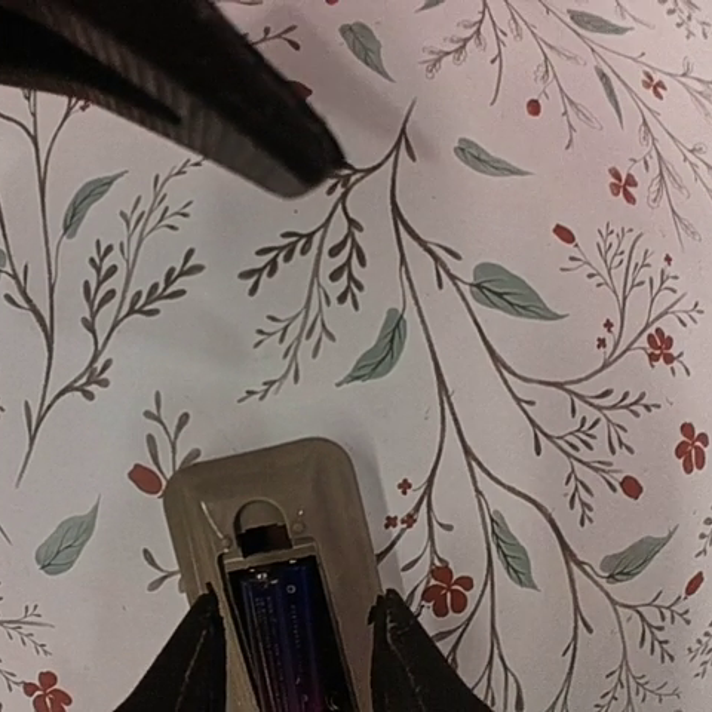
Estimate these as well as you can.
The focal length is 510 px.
[request] State the gripper-frame displacement from the fingertips to the dark battery. Use centimeters.
[reply] 0.2 left, 1.6 down, 0.9 forward
